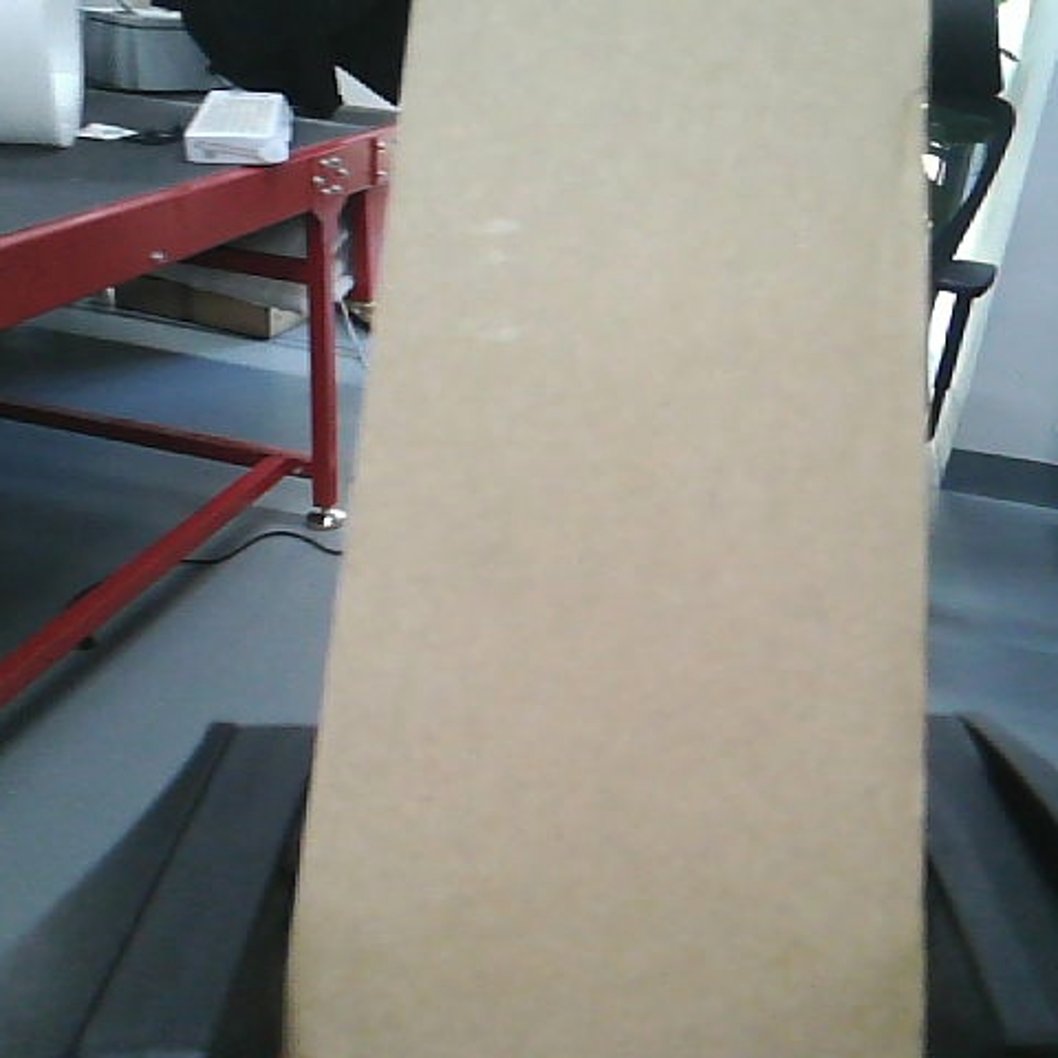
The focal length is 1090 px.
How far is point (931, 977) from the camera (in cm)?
7.8
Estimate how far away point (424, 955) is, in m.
0.079
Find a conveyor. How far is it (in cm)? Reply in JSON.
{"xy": [29, 186], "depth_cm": 152.7}
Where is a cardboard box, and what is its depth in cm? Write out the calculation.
Location: (629, 549)
Opposite edges: (351, 527), (927, 530)
Size in the image = sqrt((927 - 351)**2 + (530 - 527)**2) = 576 px
Physical size ~ 4.3 cm
Depth = focal length * physical size / size in the image = 1090 * 4.3 / 576 = 8.1 cm
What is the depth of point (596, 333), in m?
0.084
